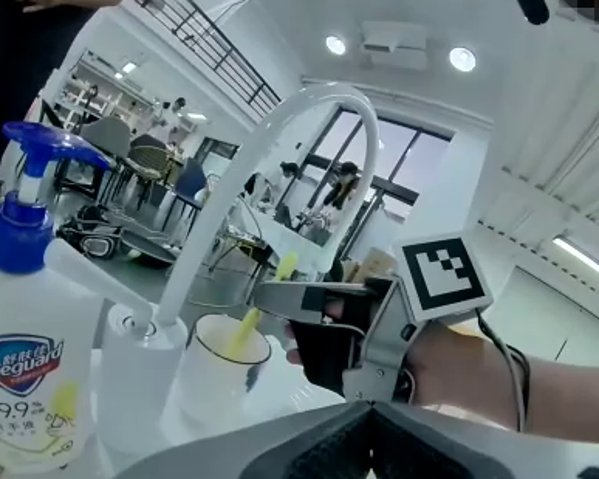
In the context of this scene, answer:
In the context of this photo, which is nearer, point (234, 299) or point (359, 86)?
point (234, 299)

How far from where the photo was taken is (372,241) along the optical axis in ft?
16.61

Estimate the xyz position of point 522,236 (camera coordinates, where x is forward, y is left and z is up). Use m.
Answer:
(2.881, -3.749, 0.236)

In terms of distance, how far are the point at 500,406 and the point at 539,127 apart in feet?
8.30

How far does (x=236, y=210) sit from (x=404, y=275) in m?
2.05

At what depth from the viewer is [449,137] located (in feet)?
15.47

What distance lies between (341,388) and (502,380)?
13.8cm

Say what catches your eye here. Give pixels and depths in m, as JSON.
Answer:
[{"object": "toothbrush", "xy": [245, 335], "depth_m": 0.215}, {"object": "cup", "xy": [219, 369], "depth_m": 0.180}]

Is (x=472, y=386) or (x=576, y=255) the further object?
(x=576, y=255)

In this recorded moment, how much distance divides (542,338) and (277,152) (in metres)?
7.77

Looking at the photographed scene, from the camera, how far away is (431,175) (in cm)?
445.3

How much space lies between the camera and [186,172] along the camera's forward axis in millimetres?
2515

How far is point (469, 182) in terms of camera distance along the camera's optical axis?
13.005 ft

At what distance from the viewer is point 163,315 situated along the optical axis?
0.515 ft

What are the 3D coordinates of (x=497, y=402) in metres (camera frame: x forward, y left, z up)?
(0.106, -0.144, -0.121)

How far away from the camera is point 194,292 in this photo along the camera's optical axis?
1.59m

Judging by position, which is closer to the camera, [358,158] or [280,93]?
[358,158]

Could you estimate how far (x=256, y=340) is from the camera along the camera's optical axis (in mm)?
227
